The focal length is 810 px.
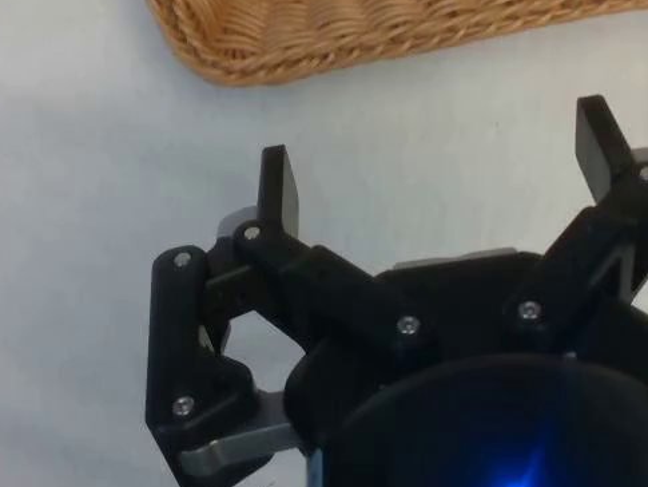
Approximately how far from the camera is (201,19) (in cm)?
36.5

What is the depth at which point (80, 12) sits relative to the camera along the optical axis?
42.3 centimetres

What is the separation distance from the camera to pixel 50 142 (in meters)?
0.458

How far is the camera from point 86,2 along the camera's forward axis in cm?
42.0

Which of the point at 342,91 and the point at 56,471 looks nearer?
the point at 342,91

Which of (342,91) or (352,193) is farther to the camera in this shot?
(352,193)

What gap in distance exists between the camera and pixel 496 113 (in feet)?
1.455

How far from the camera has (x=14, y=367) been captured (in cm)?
53.7

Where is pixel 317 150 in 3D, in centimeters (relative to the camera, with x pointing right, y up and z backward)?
(-0.4, 5.2, -45.6)

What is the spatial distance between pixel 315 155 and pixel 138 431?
24.1 centimetres

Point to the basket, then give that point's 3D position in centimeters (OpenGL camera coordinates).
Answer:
(305, 14), at (-0.9, 10.8, -38.6)

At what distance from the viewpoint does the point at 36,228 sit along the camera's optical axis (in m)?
0.485

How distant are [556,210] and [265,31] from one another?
20.2 centimetres

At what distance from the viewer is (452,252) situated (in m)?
0.486

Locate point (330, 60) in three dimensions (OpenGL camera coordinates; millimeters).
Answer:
(3, 81, -362)

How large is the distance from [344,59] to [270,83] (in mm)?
35

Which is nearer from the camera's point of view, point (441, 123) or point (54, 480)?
point (441, 123)

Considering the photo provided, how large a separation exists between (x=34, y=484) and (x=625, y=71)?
0.480 meters
